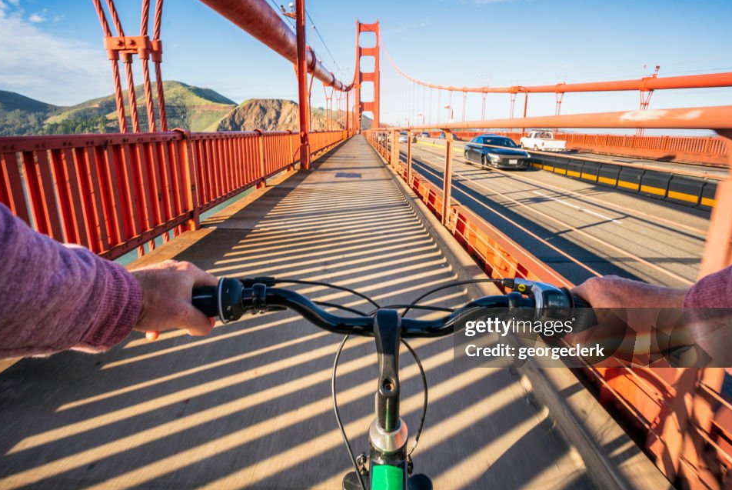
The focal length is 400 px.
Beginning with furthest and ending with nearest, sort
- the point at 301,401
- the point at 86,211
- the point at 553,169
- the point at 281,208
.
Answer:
the point at 553,169
the point at 281,208
the point at 86,211
the point at 301,401

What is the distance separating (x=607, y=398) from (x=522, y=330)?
1348 millimetres

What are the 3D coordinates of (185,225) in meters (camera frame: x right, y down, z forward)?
(-2.32, -0.25, 5.20)

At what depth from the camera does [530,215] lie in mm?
8760

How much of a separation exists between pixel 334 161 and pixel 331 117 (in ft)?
99.3

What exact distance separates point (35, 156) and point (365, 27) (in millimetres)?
70370

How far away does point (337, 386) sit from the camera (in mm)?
2201

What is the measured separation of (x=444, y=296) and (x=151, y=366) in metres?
2.16

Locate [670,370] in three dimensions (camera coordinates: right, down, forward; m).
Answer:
(1.17, 0.48, 1.48)

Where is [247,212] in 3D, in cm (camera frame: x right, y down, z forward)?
(-189, -51, 641)

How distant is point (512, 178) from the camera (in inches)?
574

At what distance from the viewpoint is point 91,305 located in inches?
32.0

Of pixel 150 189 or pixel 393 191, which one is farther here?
pixel 393 191

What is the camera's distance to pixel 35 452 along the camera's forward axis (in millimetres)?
1711

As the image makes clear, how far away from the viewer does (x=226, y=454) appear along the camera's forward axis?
68.4 inches

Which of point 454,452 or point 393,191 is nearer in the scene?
point 454,452

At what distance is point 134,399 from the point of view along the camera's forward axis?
2.07m

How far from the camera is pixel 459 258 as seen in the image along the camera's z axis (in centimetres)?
380

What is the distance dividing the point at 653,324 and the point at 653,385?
87 centimetres

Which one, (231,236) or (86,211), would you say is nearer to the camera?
(86,211)

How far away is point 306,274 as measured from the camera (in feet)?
12.4

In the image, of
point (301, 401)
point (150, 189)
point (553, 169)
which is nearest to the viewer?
point (301, 401)

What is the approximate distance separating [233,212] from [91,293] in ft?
18.9
